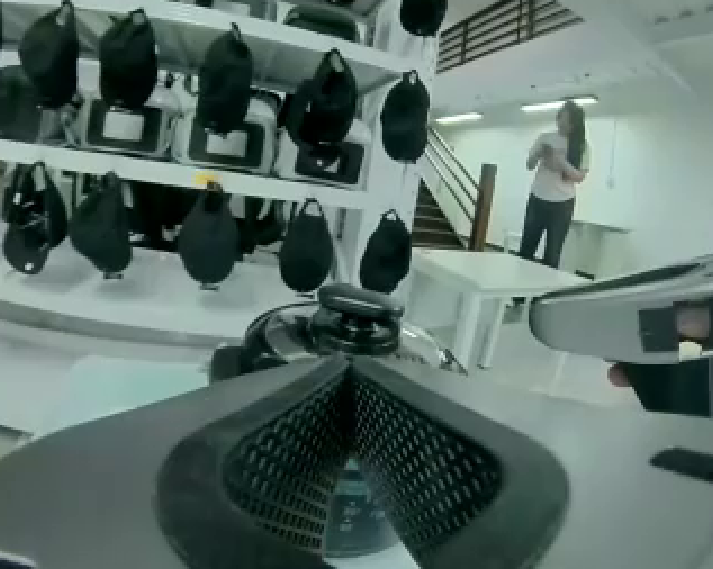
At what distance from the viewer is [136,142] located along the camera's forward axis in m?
0.852

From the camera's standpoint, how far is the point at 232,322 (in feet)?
3.176

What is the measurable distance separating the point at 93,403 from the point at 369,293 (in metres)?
0.481

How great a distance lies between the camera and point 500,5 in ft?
11.288

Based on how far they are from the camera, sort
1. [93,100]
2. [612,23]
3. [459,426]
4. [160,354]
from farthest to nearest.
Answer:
[612,23], [160,354], [93,100], [459,426]

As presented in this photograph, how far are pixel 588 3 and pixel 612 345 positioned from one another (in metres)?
3.061

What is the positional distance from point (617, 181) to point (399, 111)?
13.148ft

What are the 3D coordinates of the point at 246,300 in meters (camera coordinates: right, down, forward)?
(-0.359, 0.060, 1.107)

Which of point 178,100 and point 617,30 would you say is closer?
point 178,100

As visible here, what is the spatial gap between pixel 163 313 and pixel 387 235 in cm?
66.6

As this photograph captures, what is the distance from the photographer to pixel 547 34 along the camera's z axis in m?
2.808

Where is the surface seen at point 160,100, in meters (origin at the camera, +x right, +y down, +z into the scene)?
(-0.604, -0.532, 0.834)

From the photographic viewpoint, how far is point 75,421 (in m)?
0.429

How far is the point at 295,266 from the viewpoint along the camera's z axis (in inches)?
35.15

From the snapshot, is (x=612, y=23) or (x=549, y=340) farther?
(x=612, y=23)

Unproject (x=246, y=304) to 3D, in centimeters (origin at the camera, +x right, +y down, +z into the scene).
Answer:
(-34.9, 7.3, 107.9)

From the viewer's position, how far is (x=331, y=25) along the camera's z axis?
3.168ft

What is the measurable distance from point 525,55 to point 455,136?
2168 mm

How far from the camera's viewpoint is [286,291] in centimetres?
126.2

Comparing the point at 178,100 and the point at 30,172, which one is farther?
the point at 178,100

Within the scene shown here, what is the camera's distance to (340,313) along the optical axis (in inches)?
15.11

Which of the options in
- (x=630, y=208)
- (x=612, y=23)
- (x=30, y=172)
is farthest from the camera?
(x=630, y=208)

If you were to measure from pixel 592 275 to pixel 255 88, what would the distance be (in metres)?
4.220
